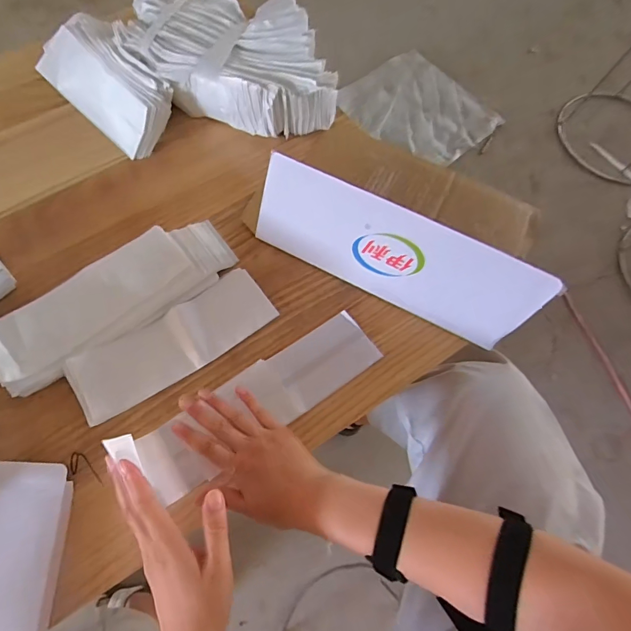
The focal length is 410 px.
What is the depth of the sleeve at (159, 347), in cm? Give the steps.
Opposite edges: (76, 396), (264, 293)
True size ≈ 26.1 cm
Size in the image = √((264 − 76)² + (396 − 293)²) = 214 px
Distance from the camera = focal length × true size / size in the image = 410 × 26.1 / 214 = 50.0 cm
